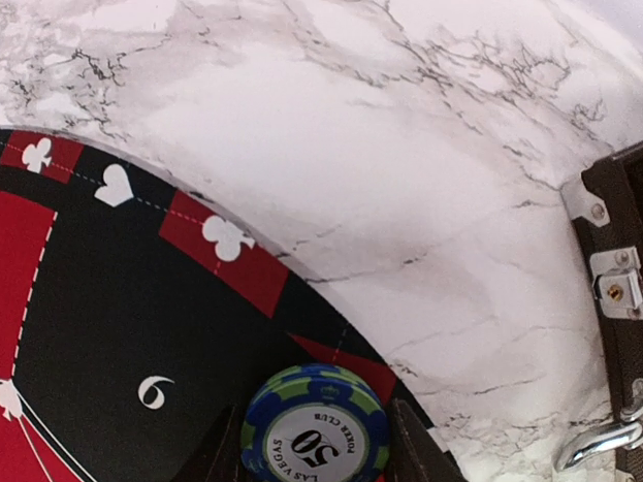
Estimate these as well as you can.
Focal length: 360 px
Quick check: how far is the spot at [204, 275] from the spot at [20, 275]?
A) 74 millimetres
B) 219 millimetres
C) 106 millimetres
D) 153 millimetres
A) 74 millimetres
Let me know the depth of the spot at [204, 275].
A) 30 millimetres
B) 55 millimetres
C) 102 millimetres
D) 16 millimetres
C) 102 millimetres
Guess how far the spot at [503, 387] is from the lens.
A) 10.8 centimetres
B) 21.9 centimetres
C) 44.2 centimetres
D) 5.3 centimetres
A) 10.8 centimetres
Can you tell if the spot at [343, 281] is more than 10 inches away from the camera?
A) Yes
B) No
B) No
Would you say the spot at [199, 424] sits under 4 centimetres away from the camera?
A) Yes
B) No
B) No
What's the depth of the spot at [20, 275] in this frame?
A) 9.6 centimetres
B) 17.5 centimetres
A) 9.6 centimetres
